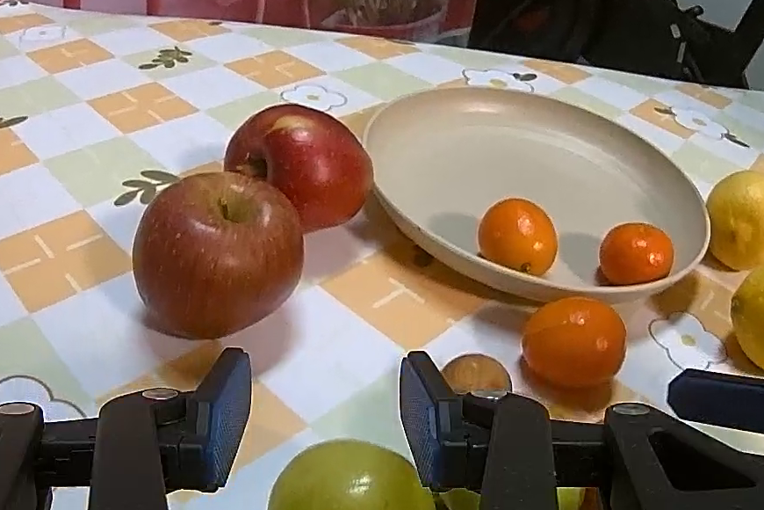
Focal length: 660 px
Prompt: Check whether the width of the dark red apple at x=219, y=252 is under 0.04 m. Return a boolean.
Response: false

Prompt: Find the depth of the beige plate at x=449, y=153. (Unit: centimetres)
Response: I'd estimate 38.3 cm.

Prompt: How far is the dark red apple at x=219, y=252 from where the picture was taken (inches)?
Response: Roughly 9.0 in.

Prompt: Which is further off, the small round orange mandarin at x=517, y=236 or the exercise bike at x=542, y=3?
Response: the exercise bike

